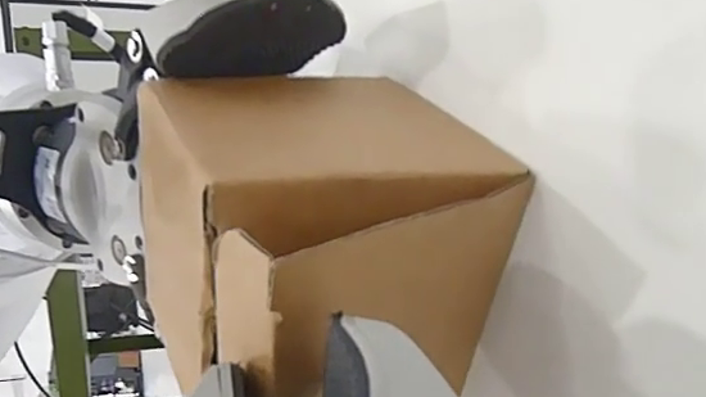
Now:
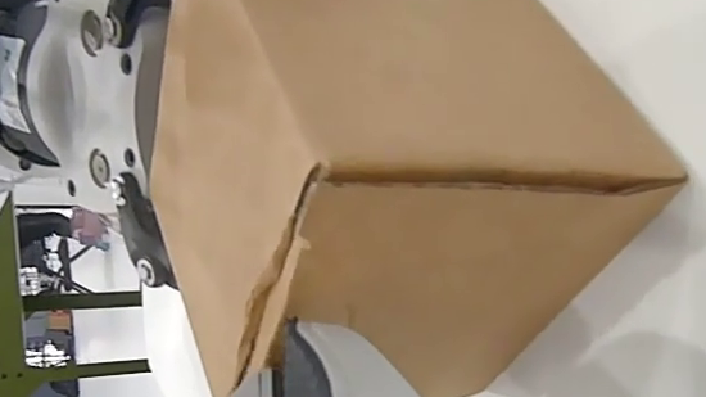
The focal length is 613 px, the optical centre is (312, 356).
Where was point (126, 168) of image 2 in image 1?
[136, 251]
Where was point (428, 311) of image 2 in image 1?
hidden
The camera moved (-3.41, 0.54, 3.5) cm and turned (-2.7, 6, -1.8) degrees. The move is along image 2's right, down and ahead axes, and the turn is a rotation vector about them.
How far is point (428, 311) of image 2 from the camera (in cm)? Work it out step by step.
In image 1: hidden, so can't triangulate
Depth ≈ 13.1 cm
